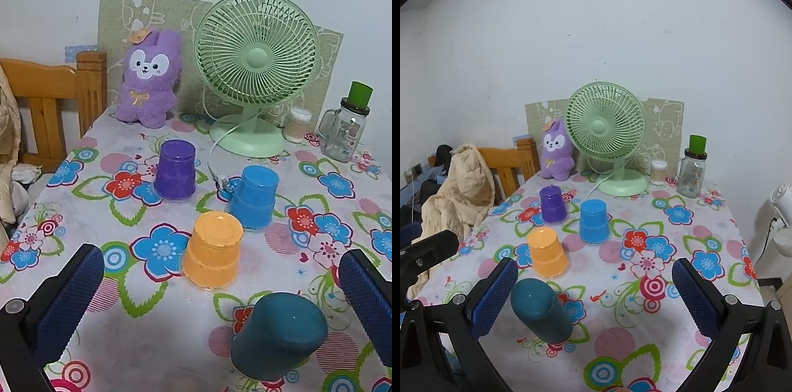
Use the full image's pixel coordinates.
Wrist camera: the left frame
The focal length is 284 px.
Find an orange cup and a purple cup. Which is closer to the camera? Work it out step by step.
Orange cup: pixel (214, 249), depth: about 28.2 cm
Purple cup: pixel (176, 168), depth: about 40.9 cm
Depths: 28.2 < 40.9
Closer to the camera: orange cup
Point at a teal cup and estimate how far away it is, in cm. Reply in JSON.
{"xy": [278, 337], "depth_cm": 17.6}
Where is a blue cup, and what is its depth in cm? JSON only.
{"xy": [255, 196], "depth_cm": 38.3}
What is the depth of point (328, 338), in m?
0.273
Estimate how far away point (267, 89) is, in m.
0.477
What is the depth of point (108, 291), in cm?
28.7
